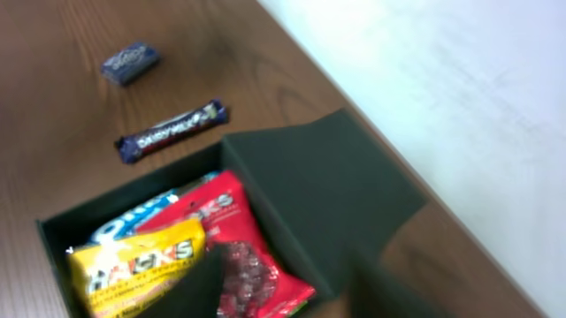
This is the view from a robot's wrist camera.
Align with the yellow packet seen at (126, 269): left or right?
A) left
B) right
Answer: A
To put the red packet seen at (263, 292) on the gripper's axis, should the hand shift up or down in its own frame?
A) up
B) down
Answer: B
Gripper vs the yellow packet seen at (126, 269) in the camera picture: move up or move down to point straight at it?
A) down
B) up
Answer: A
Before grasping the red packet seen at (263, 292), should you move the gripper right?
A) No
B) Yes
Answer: A
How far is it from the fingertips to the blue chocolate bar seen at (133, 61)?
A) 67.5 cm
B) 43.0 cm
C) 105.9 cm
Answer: B
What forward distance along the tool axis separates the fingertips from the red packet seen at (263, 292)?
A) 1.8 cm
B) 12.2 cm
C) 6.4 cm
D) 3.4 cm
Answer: B
